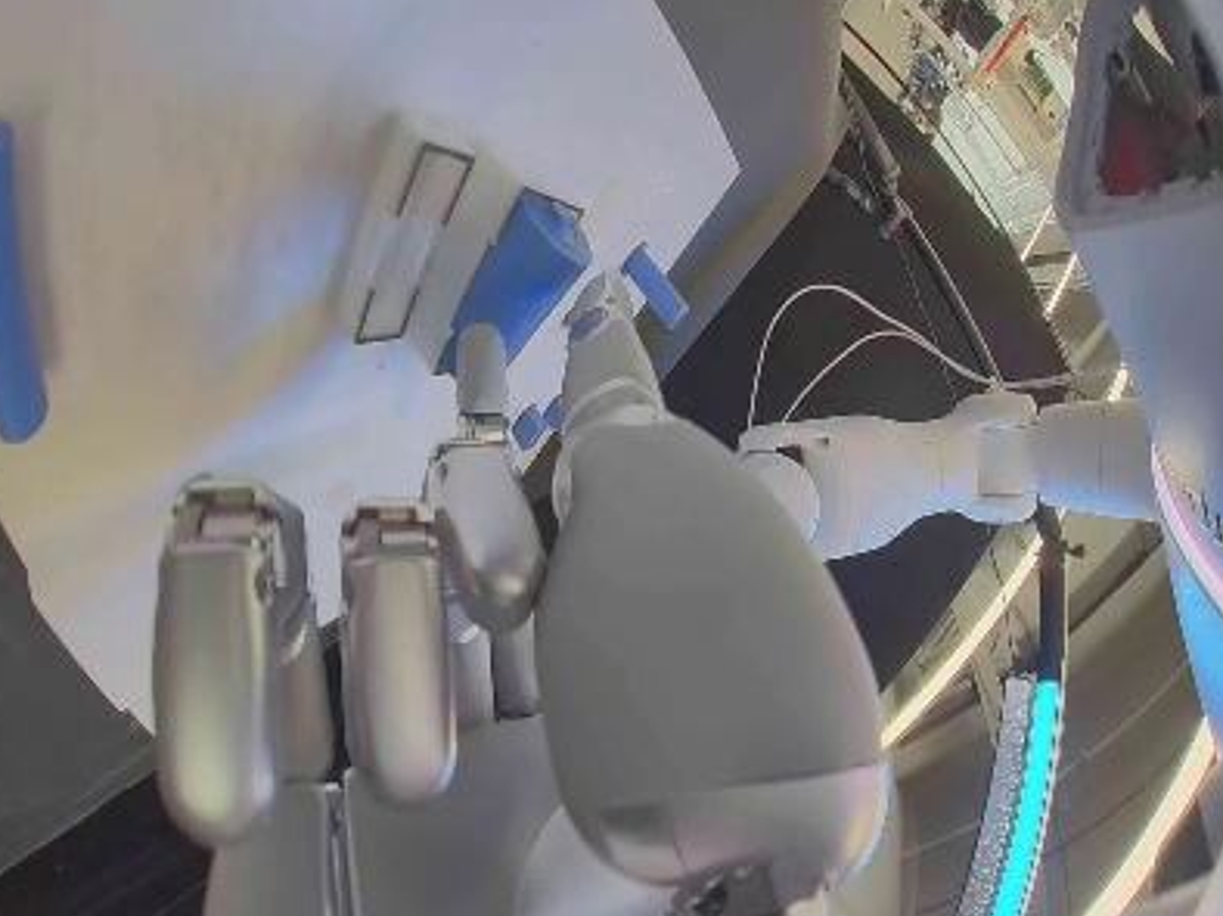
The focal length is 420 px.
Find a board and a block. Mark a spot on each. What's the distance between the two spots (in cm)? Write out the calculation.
Board: at (420, 243), depth: about 10.8 cm
Block: at (526, 274), depth: about 12.6 cm
Offset across the image: about 2.9 cm
Depth offset = 12.6 - 10.8 = 1.8 cm
Straight-line distance = sqrt(offset across the image^2 + depth offset^2) = sqrt(2.9^2 + 1.8^2) = 3.4 cm
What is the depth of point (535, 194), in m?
0.121
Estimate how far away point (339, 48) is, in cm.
6.3
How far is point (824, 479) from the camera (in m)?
0.330
